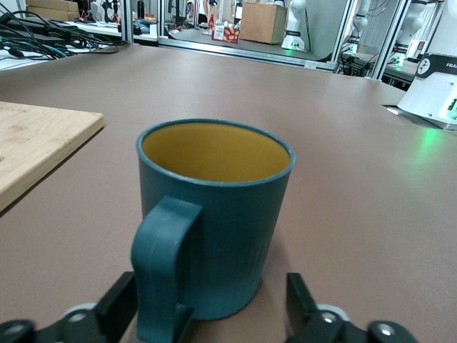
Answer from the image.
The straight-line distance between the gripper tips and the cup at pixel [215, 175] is sixty-six millimetres.
